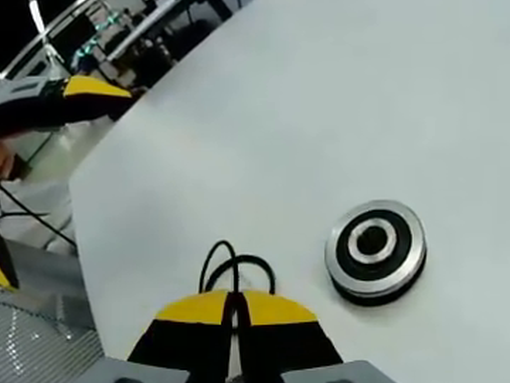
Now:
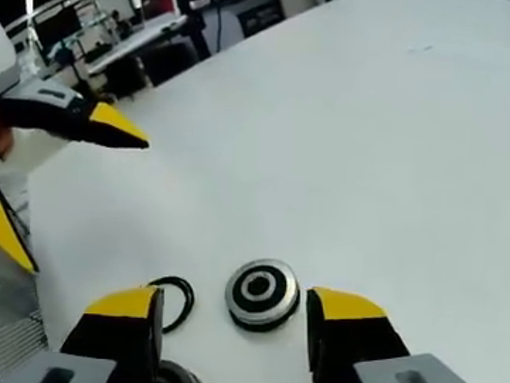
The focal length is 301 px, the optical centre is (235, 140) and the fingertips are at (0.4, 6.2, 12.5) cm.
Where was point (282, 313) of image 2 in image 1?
[410, 276]
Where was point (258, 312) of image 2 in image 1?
[376, 279]
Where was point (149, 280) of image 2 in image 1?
[215, 264]
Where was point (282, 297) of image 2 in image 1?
[408, 253]
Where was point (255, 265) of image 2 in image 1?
[362, 212]
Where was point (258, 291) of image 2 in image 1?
[373, 248]
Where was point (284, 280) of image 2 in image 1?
[406, 227]
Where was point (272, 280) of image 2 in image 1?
[390, 229]
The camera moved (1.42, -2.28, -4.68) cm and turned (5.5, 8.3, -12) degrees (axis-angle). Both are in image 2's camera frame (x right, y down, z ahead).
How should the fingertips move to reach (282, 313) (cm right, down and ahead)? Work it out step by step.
Match in image 1: (410, 276)
Lens distortion: too large to triangulate
Depth ≈ 13.8 cm
Right of the camera ≈ 2.5 cm
Down from the camera ≈ 9.1 cm
From the fingertips = (right, down, depth) - fingertips = (2.5, 9.1, 13.8) - (0.4, 6.2, 12.5) = (2.1, 2.9, 1.3) cm
Would the fingertips close on that exact spot? no
